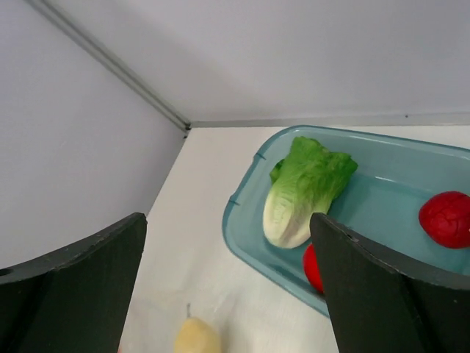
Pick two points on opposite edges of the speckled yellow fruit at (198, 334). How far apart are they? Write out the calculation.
Physical span ≈ 6.3 cm
Opposite edges: (178, 334), (218, 334)
Span in pixels = 218 − 178 = 40 px
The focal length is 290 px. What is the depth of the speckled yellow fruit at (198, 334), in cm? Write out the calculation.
Distance from the camera = focal length × physical span ÷ span in pixels = 290 × 6.3 ÷ 40 = 45.7 cm
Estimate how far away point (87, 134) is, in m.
0.71
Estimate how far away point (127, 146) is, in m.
0.80
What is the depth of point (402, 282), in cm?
7.0
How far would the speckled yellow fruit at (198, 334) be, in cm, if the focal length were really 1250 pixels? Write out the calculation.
Distance from the camera = focal length × physical span ÷ span in pixels = 1250 × 6.3 ÷ 40 = 196.9 cm
